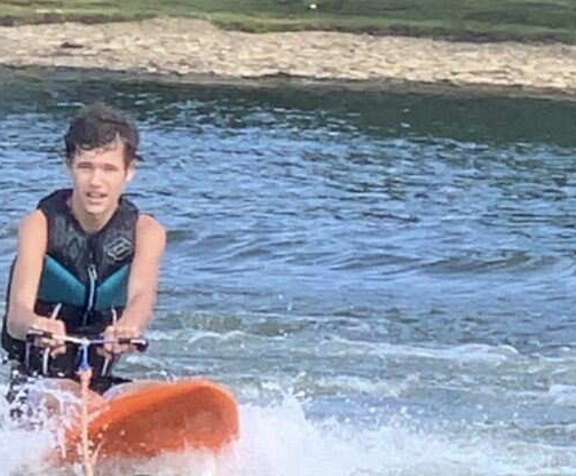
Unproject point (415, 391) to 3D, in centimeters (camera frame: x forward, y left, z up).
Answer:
(1166, -65, -79)

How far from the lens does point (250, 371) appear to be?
477 inches

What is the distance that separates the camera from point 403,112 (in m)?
26.4

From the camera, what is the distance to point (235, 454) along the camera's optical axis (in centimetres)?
935

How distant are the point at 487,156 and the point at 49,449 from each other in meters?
14.4

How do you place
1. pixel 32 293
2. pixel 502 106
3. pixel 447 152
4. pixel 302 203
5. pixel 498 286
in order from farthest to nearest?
pixel 502 106
pixel 447 152
pixel 302 203
pixel 498 286
pixel 32 293

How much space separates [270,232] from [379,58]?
553 inches

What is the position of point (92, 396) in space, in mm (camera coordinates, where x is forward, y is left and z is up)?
(8884, 765, -619)

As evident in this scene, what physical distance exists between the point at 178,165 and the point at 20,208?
338 cm

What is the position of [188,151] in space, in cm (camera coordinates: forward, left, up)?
(2216, 97, 84)

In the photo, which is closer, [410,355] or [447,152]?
[410,355]

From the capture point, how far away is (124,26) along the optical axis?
31981 mm

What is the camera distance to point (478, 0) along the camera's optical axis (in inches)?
1402

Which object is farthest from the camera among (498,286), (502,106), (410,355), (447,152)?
(502,106)

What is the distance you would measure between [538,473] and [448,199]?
9970 millimetres

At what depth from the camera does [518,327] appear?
1367 cm

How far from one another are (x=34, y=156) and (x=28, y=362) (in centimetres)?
1264

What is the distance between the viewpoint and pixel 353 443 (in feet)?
33.1

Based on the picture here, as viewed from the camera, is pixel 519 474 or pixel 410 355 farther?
pixel 410 355

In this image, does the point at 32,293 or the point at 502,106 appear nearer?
the point at 32,293

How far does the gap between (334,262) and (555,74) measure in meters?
14.9

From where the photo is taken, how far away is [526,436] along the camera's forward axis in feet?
34.5

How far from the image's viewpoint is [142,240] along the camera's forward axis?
890cm
